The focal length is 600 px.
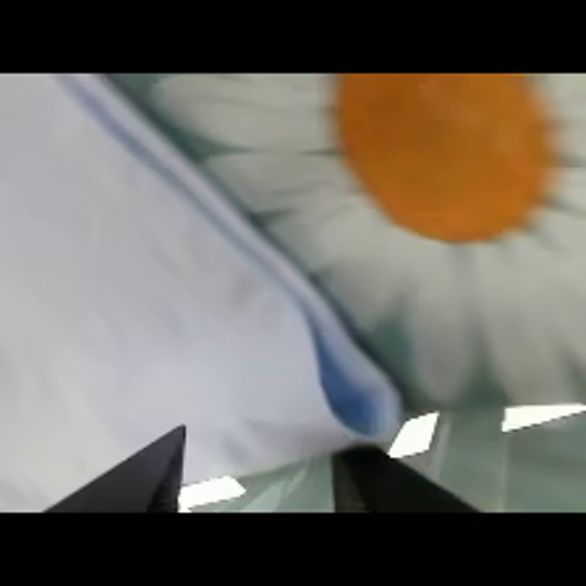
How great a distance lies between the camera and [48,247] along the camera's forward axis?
0.207 metres

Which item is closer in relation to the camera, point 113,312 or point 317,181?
point 317,181

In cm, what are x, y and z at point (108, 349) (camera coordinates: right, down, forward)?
(-5.5, 0.9, 22.7)

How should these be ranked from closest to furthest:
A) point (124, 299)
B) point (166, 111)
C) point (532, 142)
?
point (532, 142) < point (166, 111) < point (124, 299)

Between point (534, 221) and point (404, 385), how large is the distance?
60 millimetres

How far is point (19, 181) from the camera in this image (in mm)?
191

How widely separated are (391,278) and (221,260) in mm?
49

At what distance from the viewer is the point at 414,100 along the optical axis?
0.111 metres

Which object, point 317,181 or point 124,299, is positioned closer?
point 317,181

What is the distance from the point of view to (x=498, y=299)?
129 mm

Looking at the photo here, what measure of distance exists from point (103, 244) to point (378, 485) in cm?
11.0

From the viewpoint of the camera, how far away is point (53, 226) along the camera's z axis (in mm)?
197

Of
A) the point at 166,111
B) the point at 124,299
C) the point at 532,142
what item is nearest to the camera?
the point at 532,142

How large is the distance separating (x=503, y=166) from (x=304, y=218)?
47 mm

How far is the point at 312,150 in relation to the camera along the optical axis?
0.424ft

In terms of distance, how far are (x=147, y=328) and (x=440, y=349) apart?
10.1 cm

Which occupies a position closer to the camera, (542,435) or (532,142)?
(532,142)

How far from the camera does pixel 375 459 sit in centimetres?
16.5

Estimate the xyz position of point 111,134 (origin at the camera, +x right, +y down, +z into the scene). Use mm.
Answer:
(-38, -50, 158)

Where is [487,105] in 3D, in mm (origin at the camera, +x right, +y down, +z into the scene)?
(41, -38, 105)

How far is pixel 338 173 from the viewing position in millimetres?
129

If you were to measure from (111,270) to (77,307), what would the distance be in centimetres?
3.2

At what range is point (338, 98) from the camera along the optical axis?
0.119m
